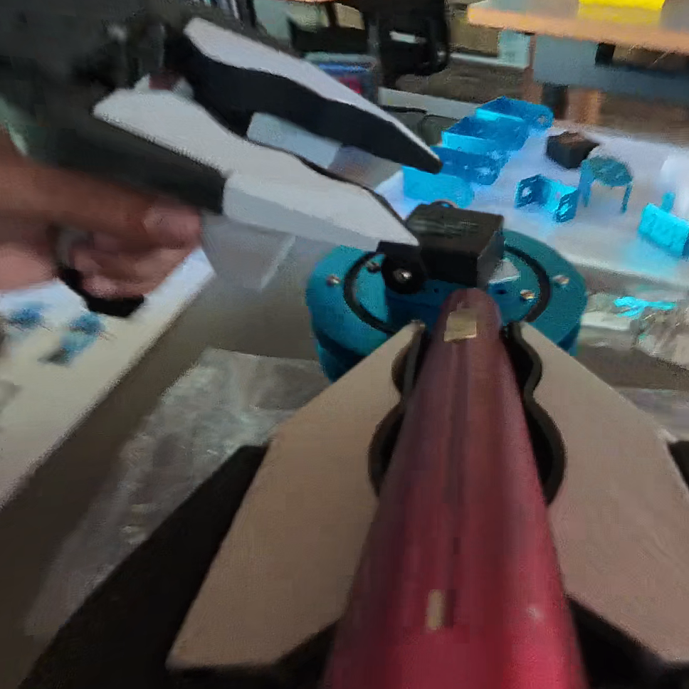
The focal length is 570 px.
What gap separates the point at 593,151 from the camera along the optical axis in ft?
1.68

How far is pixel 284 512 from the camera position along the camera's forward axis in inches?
3.30

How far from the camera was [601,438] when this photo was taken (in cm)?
8.7

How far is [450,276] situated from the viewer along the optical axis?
0.22 meters

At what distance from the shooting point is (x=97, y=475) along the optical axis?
0.951 ft

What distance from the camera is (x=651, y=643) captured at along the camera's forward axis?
0.06 metres

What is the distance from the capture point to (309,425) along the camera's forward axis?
10.2 centimetres

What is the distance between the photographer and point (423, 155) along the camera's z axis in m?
0.23

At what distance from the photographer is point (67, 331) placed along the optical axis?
15.28 inches
